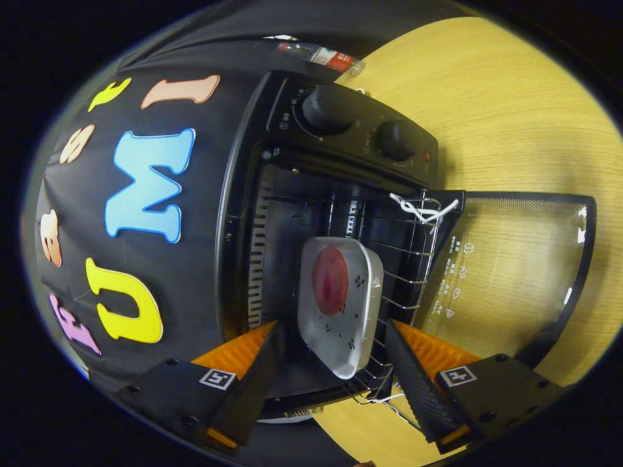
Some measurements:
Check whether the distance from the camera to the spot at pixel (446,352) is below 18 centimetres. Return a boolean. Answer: True
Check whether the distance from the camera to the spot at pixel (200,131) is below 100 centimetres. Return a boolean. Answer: True
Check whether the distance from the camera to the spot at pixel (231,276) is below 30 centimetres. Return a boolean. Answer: True
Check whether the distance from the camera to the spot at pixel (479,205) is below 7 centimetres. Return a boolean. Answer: False
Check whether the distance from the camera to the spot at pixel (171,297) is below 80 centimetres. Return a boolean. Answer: True
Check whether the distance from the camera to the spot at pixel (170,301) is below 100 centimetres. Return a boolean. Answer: True
